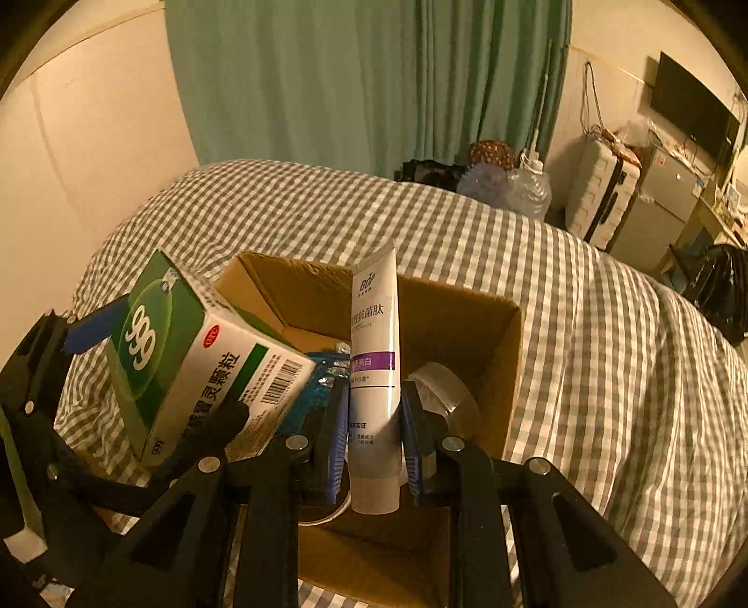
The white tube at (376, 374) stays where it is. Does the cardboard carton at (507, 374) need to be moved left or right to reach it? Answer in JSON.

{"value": "left"}

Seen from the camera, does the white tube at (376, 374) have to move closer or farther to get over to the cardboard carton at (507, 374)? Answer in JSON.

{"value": "farther"}

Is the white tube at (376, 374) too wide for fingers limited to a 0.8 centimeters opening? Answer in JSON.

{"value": true}

